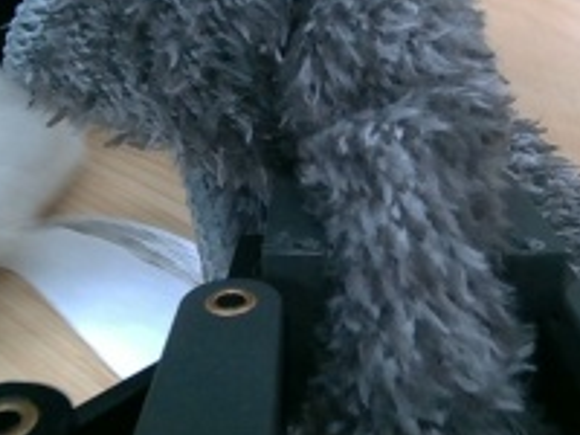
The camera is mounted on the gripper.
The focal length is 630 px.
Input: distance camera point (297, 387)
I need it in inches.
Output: Roughly 3.2 in
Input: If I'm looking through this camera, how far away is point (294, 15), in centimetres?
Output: Roughly 8.7 cm
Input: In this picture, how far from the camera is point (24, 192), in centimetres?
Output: Roughly 19.9 cm
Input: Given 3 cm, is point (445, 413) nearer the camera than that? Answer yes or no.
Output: No
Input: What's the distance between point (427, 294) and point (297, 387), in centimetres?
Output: Roughly 2.1 cm
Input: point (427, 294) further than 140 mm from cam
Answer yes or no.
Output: No
